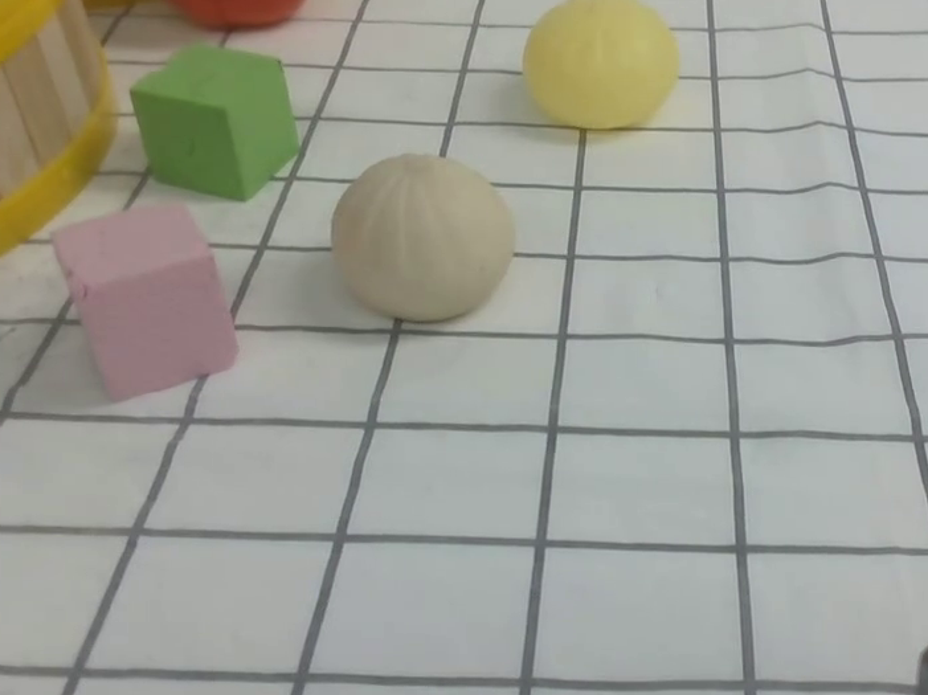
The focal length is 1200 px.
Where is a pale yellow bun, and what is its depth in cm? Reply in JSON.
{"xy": [599, 60], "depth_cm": 40.8}
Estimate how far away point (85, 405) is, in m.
0.323
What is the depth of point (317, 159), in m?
0.415
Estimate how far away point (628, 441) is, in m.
0.315
